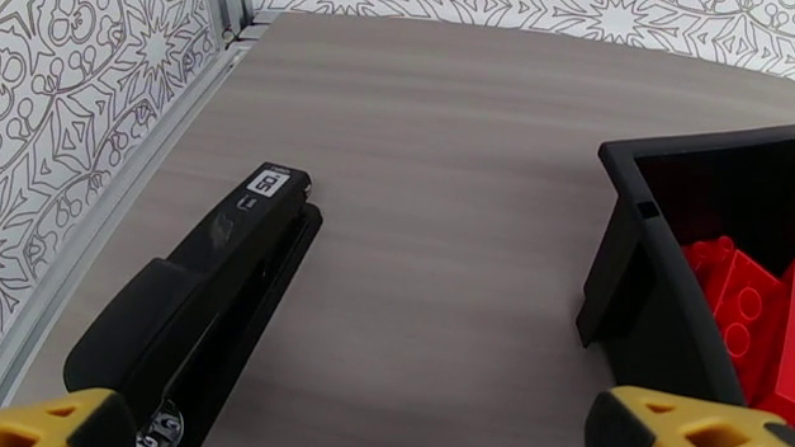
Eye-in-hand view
Do you have the black bin in sight? yes
